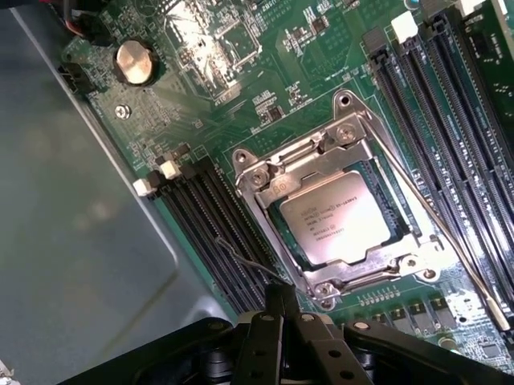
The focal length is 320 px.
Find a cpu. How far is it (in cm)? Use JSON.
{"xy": [333, 218], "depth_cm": 15.2}
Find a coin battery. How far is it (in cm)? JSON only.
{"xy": [134, 62], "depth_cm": 15.5}
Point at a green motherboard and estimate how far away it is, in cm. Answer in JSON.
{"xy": [305, 48], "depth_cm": 13.7}
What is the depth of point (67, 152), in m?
0.15
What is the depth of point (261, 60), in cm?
14.3
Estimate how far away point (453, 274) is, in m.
0.15
